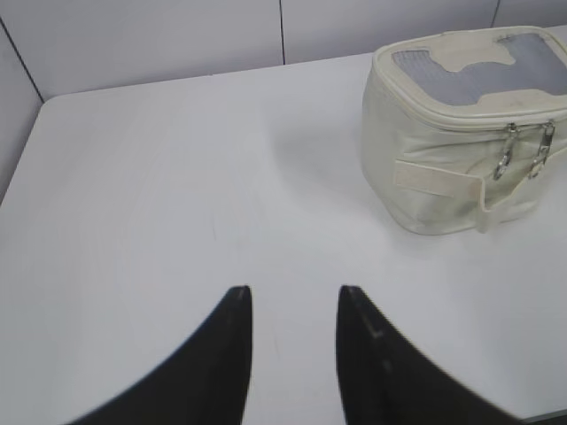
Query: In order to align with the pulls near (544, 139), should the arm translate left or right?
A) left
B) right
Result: B) right
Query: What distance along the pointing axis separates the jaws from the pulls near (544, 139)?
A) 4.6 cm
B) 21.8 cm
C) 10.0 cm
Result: B) 21.8 cm
